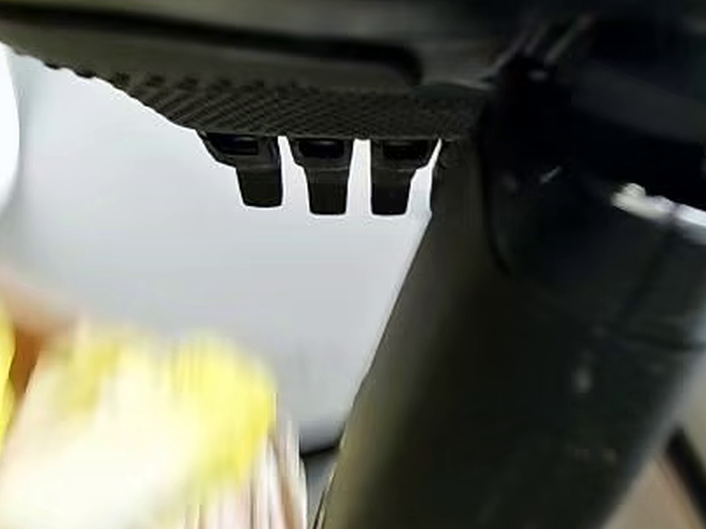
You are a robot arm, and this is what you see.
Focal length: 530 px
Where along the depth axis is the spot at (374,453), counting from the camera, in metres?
0.074 m
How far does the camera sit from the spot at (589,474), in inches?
2.4 in
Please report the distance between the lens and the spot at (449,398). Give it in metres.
0.064 m
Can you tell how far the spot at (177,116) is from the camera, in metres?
0.084 m
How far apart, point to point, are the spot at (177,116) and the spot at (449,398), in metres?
0.059 m
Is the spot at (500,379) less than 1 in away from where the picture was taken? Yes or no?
No
